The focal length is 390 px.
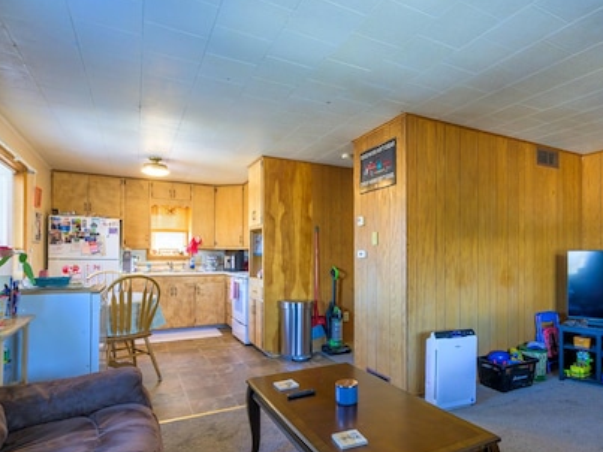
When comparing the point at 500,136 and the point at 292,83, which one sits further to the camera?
the point at 500,136

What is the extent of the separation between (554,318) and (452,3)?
3.56 m

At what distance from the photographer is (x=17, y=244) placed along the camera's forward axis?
459 cm

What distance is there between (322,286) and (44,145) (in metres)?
3.58

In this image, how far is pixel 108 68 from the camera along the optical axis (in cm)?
279

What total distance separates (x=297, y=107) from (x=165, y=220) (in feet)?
14.7

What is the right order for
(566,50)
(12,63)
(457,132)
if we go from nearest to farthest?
1. (566,50)
2. (12,63)
3. (457,132)

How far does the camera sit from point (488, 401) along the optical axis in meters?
3.00

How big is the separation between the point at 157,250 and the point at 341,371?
210 inches

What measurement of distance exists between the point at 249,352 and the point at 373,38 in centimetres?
394

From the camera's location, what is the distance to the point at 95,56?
2.63m

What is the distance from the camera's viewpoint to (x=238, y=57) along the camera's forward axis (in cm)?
254

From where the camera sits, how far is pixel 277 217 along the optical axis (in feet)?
16.3

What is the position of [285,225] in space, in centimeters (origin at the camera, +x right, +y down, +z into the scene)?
(-16, 0, 500)

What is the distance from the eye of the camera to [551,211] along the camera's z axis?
403cm

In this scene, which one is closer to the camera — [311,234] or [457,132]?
[457,132]

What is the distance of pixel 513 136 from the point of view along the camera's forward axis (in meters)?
3.79

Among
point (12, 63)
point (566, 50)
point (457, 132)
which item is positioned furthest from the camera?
point (457, 132)

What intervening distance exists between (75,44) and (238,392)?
2824 mm

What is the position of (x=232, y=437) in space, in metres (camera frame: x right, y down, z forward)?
(-0.44, 1.42, 2.63)

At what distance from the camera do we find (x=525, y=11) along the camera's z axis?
6.05 ft

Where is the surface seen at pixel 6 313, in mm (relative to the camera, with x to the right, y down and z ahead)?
(-1622, 500, 2439)
